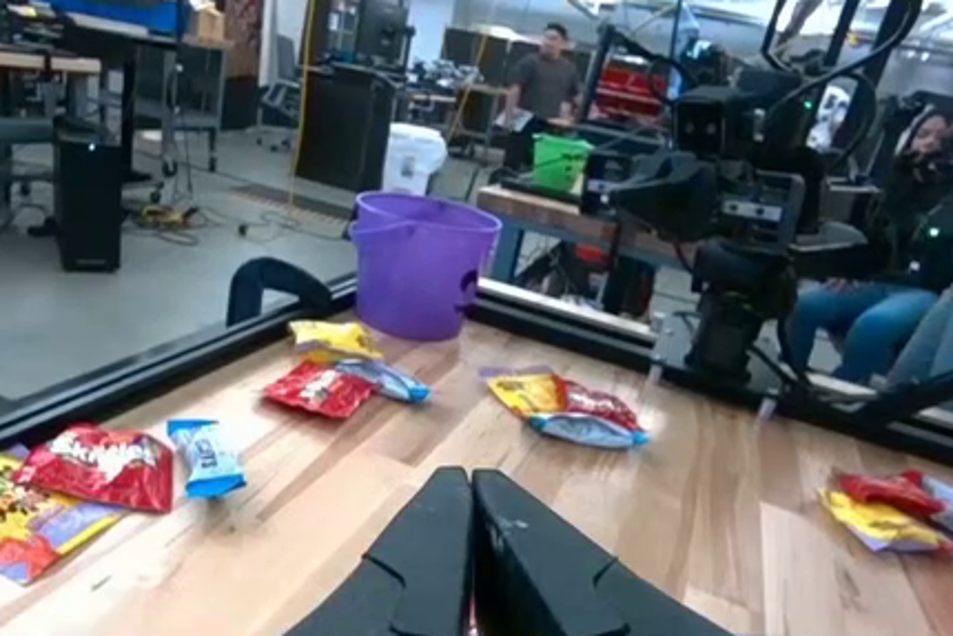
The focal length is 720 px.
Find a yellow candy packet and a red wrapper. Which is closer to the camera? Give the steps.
Yellow candy packet: pixel (329, 340), depth ≈ 60.4 cm
Red wrapper: pixel (98, 464), depth ≈ 39.4 cm
Compare the depths: 39.4 < 60.4
Closer to the camera: red wrapper
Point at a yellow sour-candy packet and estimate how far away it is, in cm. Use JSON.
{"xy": [526, 388], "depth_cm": 61.8}
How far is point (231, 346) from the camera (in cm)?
57.7
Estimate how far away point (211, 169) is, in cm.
527.0
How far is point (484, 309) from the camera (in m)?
0.789
